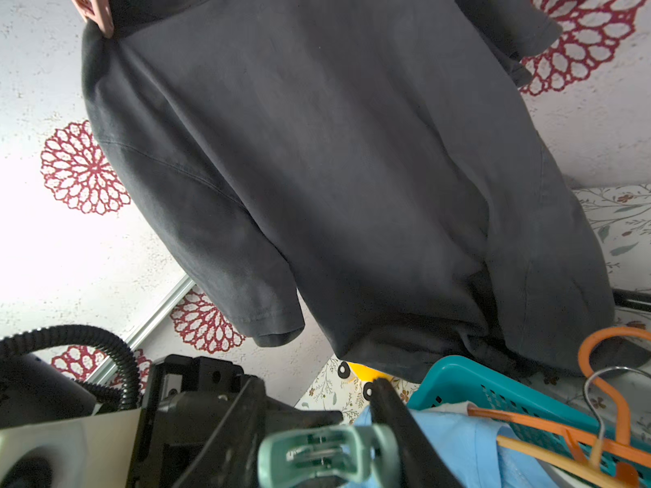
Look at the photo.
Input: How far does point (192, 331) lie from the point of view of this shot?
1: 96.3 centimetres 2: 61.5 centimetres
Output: 2
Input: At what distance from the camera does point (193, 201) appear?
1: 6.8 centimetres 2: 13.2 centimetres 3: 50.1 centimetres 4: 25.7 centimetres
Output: 4
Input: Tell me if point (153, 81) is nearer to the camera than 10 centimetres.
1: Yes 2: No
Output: 2
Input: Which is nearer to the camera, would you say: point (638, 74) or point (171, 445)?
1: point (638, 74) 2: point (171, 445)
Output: 2
